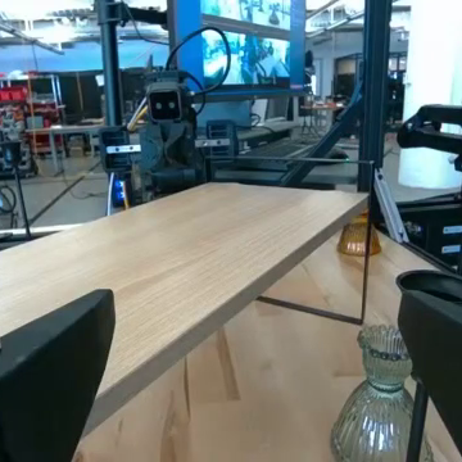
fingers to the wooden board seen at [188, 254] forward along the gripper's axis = 6.3 inches
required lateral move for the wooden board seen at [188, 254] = Left
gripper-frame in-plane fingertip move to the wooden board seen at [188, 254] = 1.3 inches left, 2.0 inches down
